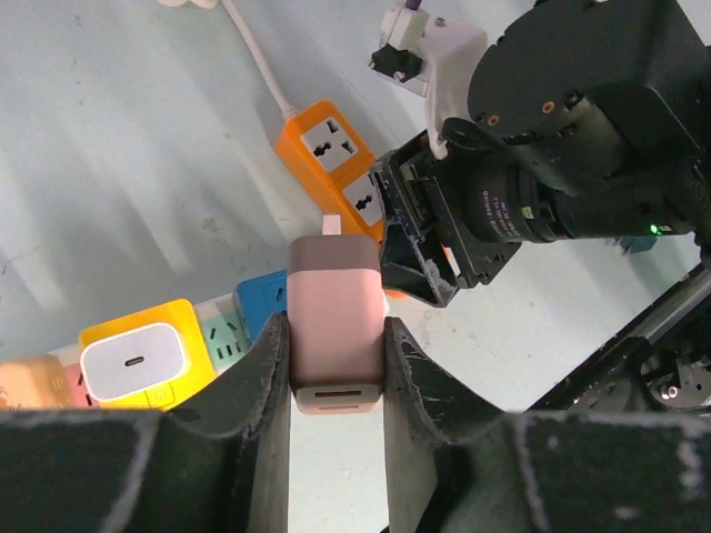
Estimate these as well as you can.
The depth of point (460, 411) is 0.076 metres.
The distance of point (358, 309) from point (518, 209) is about 0.150 metres.
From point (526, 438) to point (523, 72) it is 0.166 metres.
